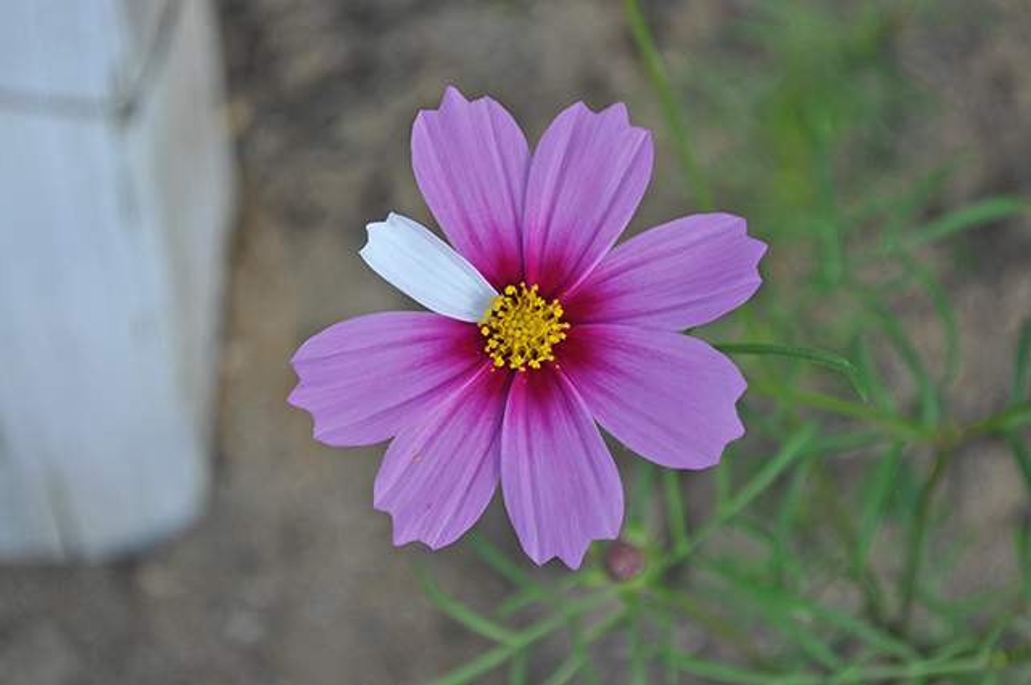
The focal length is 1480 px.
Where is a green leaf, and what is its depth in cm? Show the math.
Position in the image: (803, 355)
Opposite edges: (714, 345), (861, 374)
Span in pixels = sqrt((861 - 714)^2 + (374 - 345)^2) = 150 px
Real span ≈ 2.1 cm
Depth = focal length * real span / span in pixels = 1480 * 2.1 / 150 = 20.7 cm
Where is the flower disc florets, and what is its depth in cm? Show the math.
Position in the image: (522, 327)
Opposite edges: (496, 365), (543, 298)
Span in pixels = sqrt((543 - 496)^2 + (365 - 298)^2) = 82 px
Real span ≈ 1.3 cm
Depth = focal length * real span / span in pixels = 1480 * 1.3 / 82 = 23.5 cm
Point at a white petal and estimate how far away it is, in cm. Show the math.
Position in the image: (427, 269)
Opposite edges: (366, 228), (488, 308)
Span in pixels = sqrt((488 - 366)^2 + (308 - 228)^2) = 146 px
Real span ≈ 2.3 cm
Depth = focal length * real span / span in pixels = 1480 * 2.3 / 146 = 23.3 cm
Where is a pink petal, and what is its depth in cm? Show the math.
Position in the image: (474, 181)
Opposite edges: (450, 87), (503, 287)
Span in pixels = sqrt((503 - 450)^2 + (287 - 87)^2) = 207 px
Real span ≈ 3.1 cm
Depth = focal length * real span / span in pixels = 1480 * 3.1 / 207 = 22.2 cm
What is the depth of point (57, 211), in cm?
32.1
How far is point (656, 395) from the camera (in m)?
0.225
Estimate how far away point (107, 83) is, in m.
0.298
